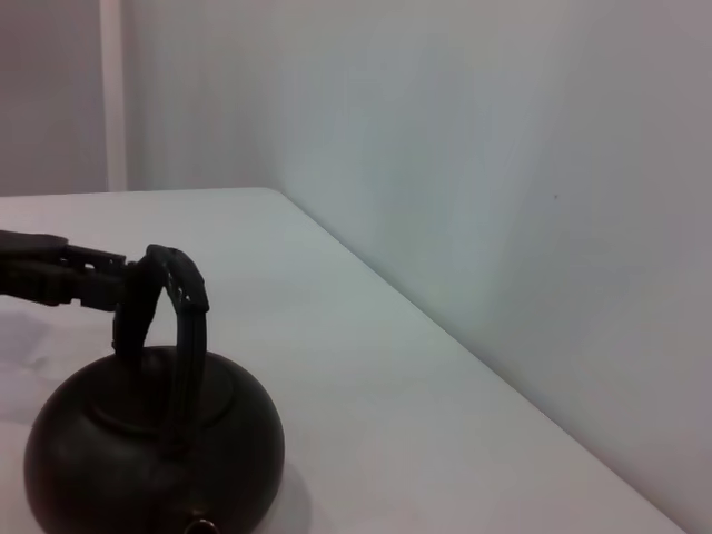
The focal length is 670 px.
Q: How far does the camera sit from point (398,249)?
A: 0.628 meters
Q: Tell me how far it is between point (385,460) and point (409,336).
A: 0.152 meters
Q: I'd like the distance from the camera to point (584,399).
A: 0.469 meters
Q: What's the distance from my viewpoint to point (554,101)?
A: 0.451 meters
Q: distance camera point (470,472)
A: 0.430 meters
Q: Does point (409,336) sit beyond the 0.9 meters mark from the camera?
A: No
